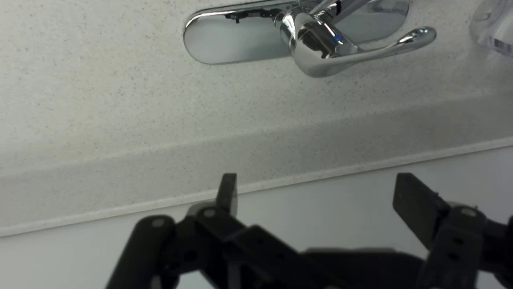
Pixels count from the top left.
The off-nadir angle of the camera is 37 deg.
